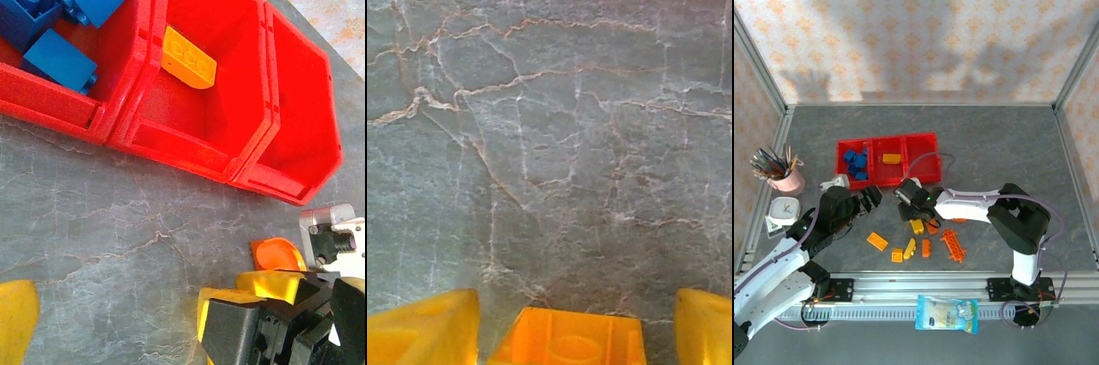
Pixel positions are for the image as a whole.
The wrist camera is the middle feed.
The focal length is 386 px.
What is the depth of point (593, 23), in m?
0.106
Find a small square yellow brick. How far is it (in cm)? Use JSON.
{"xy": [567, 363], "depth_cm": 7.9}
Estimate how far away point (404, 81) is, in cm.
11.1
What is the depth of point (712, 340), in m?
0.070
